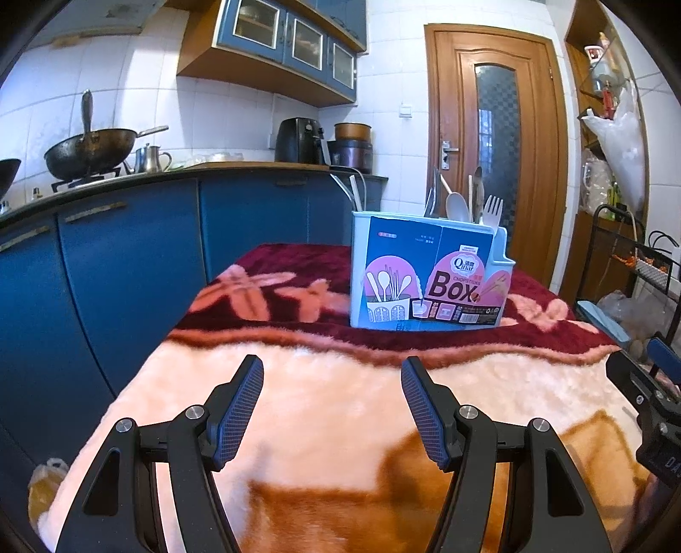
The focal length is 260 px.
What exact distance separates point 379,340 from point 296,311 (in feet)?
0.364

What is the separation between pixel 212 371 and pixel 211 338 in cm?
5.1

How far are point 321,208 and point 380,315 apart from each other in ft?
2.919

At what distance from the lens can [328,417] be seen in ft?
0.524

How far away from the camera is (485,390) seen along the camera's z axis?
0.574 feet

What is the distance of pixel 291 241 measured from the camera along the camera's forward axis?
0.957 m

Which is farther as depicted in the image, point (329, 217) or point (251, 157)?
point (251, 157)

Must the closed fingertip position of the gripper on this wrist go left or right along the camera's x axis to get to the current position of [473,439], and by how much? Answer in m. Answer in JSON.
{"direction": "right", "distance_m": 0.041}

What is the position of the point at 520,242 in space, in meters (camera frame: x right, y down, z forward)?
(1.077, -0.281, 1.231)

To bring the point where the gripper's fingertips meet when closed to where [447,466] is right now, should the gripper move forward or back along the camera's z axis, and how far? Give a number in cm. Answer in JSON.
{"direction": "back", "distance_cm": 7.1}

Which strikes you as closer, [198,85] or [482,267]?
[482,267]

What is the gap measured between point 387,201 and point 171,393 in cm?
163.4

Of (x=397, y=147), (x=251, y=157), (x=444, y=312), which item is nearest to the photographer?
(x=444, y=312)

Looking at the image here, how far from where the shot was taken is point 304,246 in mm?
556

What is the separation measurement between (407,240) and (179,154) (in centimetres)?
114.4

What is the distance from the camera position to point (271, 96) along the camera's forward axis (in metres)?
1.190

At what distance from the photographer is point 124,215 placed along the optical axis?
1.383ft

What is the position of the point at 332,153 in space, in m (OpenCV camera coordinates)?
(-0.014, -0.799, 1.384)

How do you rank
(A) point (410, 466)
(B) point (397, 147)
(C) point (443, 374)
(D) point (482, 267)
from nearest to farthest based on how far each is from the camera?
(A) point (410, 466) < (C) point (443, 374) < (D) point (482, 267) < (B) point (397, 147)

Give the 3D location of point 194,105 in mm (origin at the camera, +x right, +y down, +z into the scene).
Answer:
(-641, -851, 851)

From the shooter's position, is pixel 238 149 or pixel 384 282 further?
pixel 238 149

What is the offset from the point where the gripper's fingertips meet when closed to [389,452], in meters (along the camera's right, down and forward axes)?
(0.033, 0.062, 0.003)

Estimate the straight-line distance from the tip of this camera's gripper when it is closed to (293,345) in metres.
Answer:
0.110

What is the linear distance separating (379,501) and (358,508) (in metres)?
0.012

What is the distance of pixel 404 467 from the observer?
0.123m

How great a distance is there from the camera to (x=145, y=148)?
685 mm

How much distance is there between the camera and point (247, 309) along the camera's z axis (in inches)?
12.19
